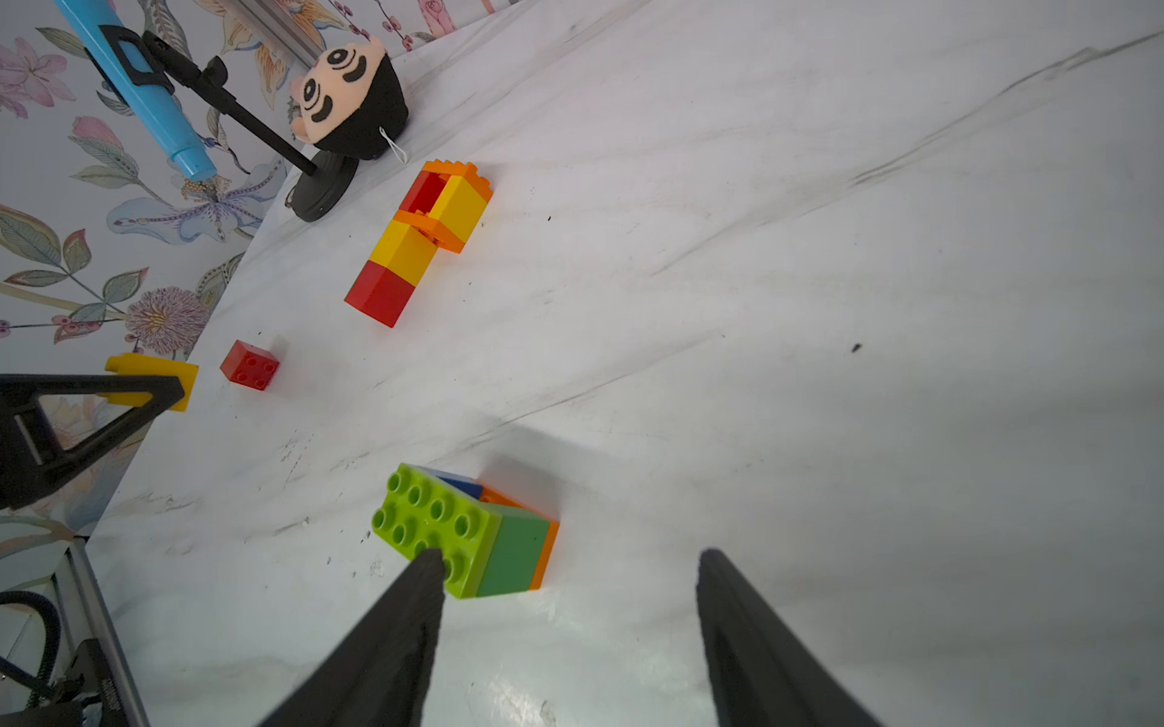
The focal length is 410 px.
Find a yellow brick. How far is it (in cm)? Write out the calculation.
Pixel: (406, 251)
Endpoints: (392, 271), (417, 230)
Apparent size = sqrt((417 - 392)^2 + (271 - 230)^2) = 48 px
Real size: about 3.7 cm
Depth = focal length * real size / apparent size = 410 * 3.7 / 48 = 31.6 cm
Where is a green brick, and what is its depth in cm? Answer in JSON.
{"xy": [430, 516], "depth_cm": 17.3}
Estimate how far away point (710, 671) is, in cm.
8.6
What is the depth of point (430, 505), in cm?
17.5
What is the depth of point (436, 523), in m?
0.176
